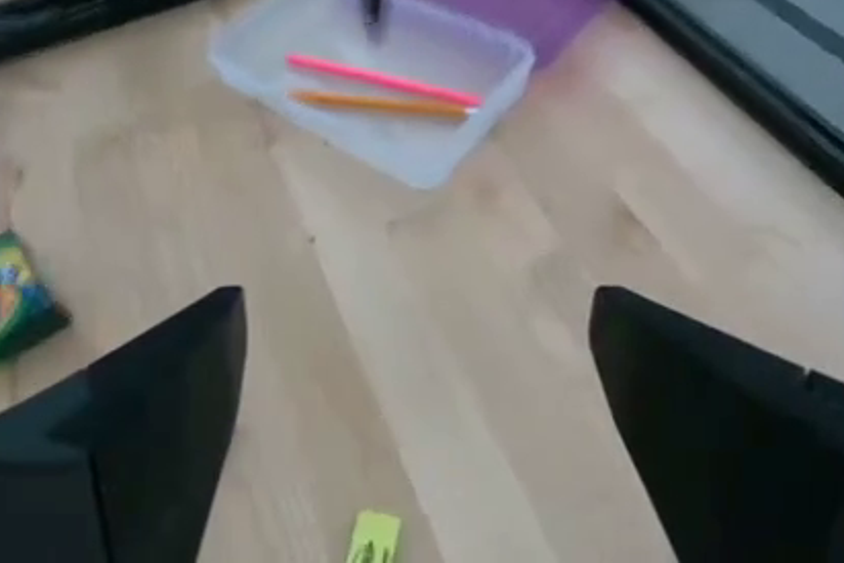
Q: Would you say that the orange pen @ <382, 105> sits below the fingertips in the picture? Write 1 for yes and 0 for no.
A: 0.
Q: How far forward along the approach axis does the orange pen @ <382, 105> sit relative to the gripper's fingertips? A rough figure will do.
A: Approx. 0.37 m.
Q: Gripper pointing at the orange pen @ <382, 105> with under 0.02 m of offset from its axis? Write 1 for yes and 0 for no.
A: 0
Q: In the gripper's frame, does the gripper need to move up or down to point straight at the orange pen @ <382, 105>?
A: Down.
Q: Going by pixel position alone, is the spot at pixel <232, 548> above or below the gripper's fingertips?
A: Below.
